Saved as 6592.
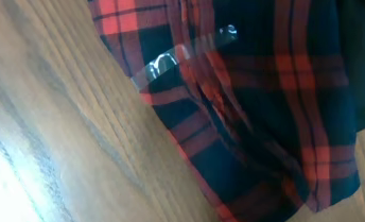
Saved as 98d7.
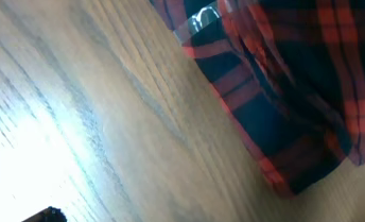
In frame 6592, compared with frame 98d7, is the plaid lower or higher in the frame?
lower
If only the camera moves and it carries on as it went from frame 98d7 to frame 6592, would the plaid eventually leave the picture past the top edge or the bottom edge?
the bottom edge
